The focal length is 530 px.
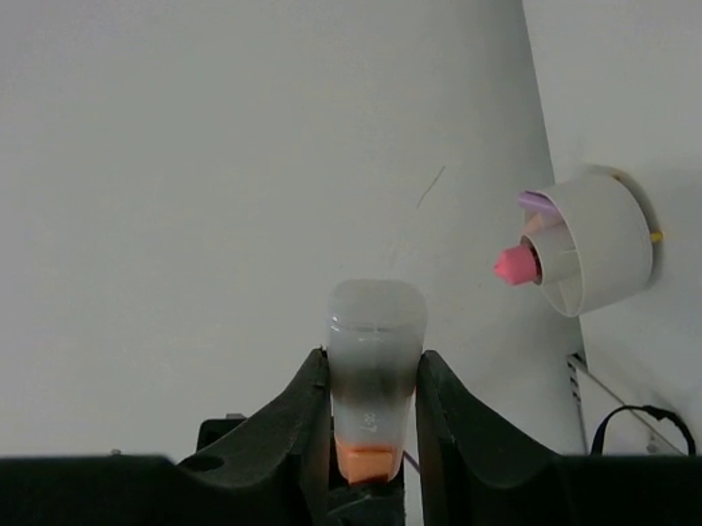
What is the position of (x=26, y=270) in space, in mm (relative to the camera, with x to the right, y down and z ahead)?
(-481, 12, 811)

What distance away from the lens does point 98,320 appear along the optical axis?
2.746 feet

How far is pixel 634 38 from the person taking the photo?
1.573ft

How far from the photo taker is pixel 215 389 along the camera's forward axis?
878mm

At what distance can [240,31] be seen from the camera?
746 mm

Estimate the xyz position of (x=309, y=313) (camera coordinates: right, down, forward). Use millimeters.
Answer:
(-66, 81, 854)

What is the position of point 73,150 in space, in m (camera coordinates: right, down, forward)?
(-0.392, -0.158, 0.774)

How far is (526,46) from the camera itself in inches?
30.34

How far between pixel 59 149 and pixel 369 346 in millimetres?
789

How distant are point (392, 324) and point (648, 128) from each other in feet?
1.602

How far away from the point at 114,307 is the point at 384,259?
1.390 feet

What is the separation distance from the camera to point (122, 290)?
828 millimetres

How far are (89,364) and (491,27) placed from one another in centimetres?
80.2

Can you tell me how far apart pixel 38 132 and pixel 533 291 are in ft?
2.575

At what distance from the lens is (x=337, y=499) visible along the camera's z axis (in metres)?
0.184

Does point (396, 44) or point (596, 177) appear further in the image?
point (396, 44)

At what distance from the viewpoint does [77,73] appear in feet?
2.457

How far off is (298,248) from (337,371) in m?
0.699

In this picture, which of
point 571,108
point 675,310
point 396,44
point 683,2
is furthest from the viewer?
point 396,44

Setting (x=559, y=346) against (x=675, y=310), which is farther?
(x=559, y=346)

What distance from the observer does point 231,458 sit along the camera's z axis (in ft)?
0.243

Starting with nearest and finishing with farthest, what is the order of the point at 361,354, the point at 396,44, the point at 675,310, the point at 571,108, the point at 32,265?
the point at 361,354 < the point at 675,310 < the point at 571,108 < the point at 396,44 < the point at 32,265

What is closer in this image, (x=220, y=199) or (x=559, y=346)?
(x=220, y=199)
